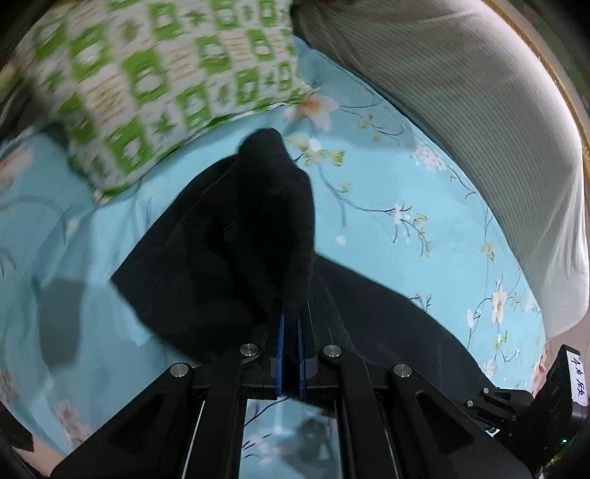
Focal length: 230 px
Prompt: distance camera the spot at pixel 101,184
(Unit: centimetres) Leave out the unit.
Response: 16

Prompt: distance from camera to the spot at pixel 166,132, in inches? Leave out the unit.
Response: 7

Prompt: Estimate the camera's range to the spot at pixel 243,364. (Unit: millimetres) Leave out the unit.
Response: 68

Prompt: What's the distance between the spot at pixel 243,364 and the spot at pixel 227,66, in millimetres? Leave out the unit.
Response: 274

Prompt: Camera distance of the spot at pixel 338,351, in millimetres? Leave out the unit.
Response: 74

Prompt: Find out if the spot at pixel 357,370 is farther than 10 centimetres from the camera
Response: no

